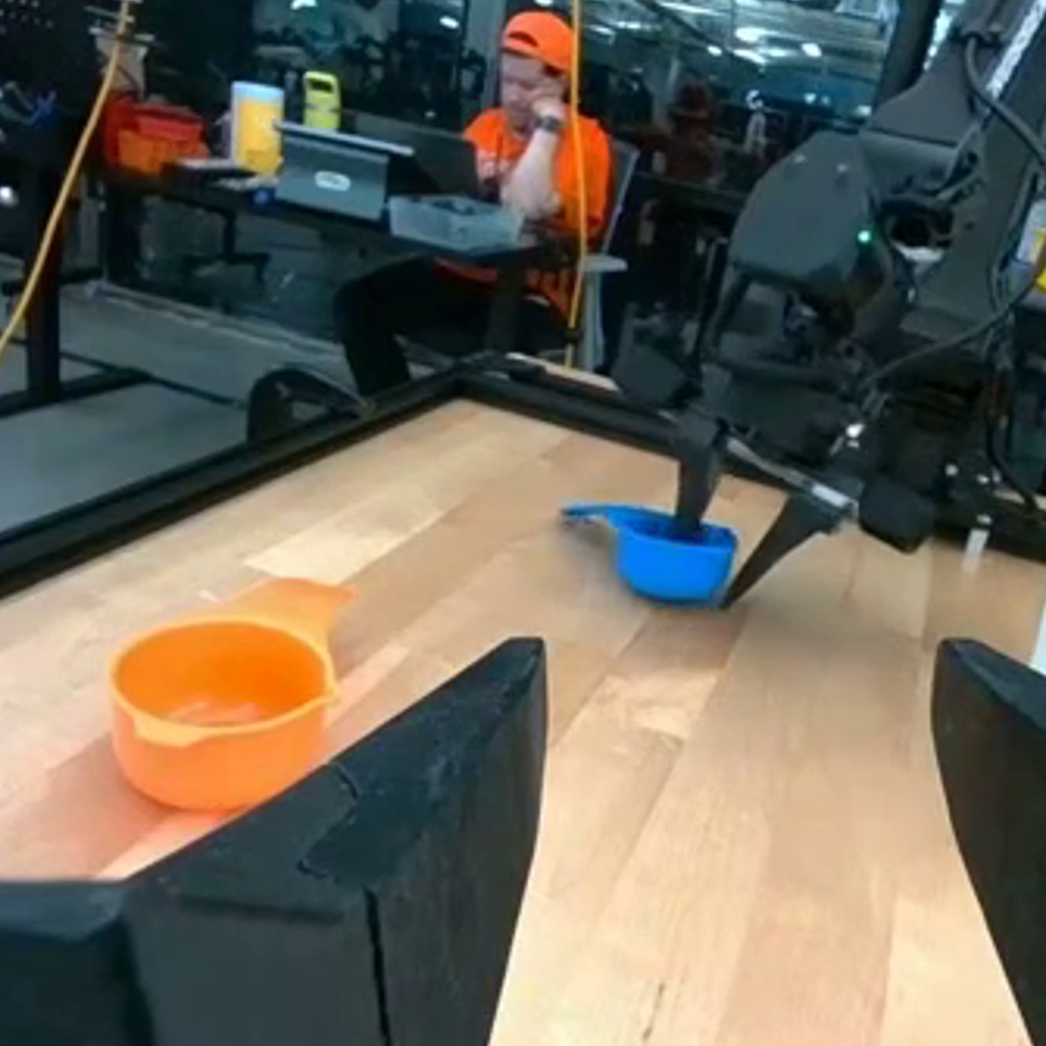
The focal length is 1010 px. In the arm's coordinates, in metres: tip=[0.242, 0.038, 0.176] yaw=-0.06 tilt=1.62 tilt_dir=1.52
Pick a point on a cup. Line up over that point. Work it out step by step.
Cup: pixel (675, 557)
Going straight down, the gripper lands: below the image
Gap right in the image: about 0.035 m
Gap up in the image: about 0.404 m
Image right, in the arm's axes = (cos(yaw), sin(yaw)) = (cos(-0.06), sin(-0.06)) = (0.998, -0.060)
Image up, in the arm's axes = (-sin(yaw), cos(yaw)) = (0.060, 0.998)
Move = gap right * image right + gap up * image up = 0.035 * (0.998, -0.060) + 0.404 * (0.060, 0.998) = (0.059, 0.401) m
Goal = tip + move = (0.242, 0.038) + (0.059, 0.401) = (0.301, 0.439) m
Length of the move = sqrt(0.059^2 + 0.401^2) = 0.405 m
Lined up before the move (within 0.02 m)? 0.405 >= 0.02, so no
